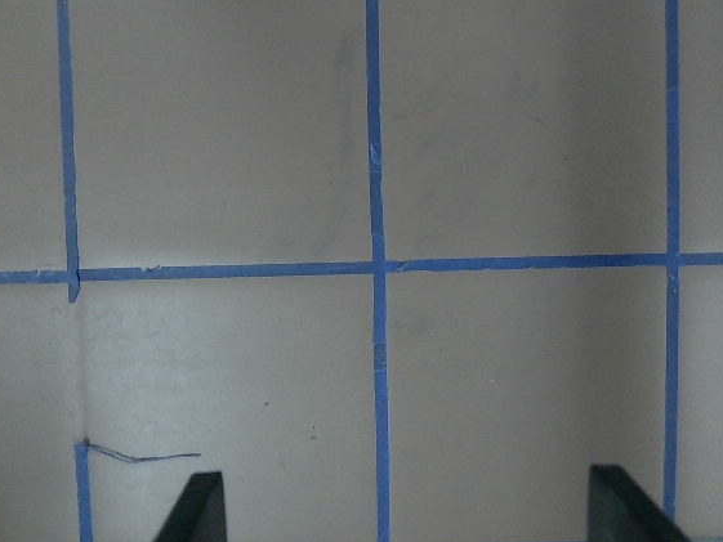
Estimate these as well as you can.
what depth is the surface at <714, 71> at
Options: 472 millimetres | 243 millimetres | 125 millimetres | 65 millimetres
472 millimetres
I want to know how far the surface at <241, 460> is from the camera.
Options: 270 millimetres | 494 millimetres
494 millimetres
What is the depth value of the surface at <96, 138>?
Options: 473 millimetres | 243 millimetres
473 millimetres
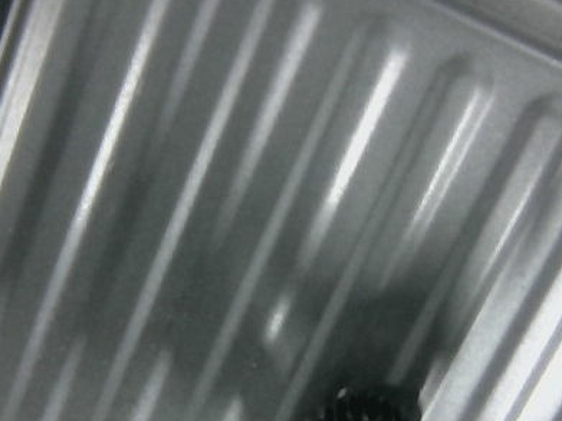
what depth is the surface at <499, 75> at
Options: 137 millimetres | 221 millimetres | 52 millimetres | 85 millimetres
137 millimetres
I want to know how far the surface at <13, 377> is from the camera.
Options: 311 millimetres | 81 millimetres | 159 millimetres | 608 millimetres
159 millimetres
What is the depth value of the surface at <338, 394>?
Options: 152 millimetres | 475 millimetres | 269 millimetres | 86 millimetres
152 millimetres
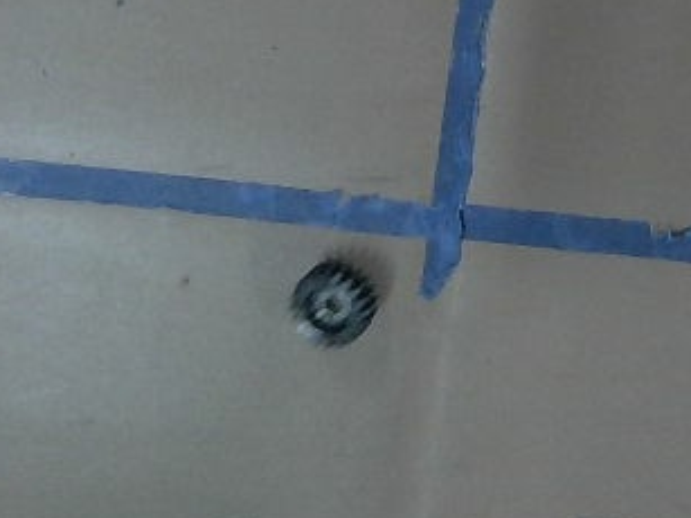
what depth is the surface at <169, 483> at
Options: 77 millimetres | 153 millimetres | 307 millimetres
307 millimetres
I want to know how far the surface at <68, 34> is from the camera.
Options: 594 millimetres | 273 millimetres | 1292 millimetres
273 millimetres
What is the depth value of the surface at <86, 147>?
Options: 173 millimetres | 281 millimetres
281 millimetres
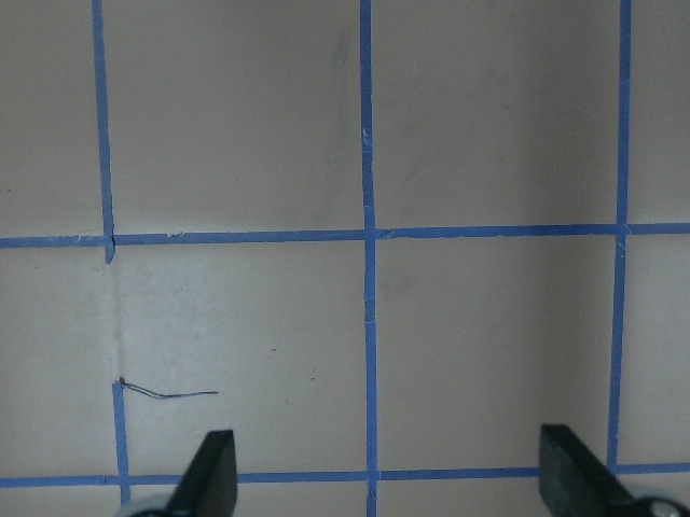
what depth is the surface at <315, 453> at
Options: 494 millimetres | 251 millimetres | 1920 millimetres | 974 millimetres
494 millimetres
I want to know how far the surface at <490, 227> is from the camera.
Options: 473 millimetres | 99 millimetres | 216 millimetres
473 millimetres
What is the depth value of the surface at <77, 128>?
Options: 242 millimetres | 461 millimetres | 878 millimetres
461 millimetres
